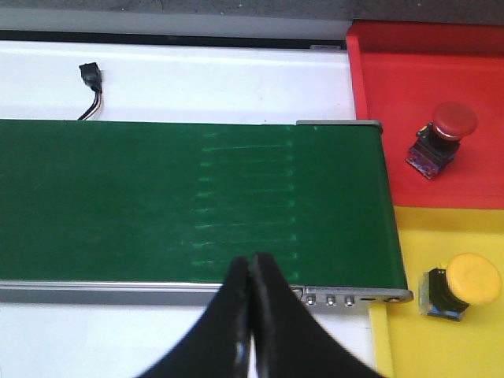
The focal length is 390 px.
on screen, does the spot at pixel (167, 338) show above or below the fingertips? below
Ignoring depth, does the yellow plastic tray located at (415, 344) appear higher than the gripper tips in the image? no
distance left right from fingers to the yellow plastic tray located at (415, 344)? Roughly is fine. right 134 mm
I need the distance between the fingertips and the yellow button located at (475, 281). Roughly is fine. 226 mm
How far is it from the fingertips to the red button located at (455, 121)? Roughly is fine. 304 mm
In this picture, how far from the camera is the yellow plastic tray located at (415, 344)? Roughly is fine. 327 mm
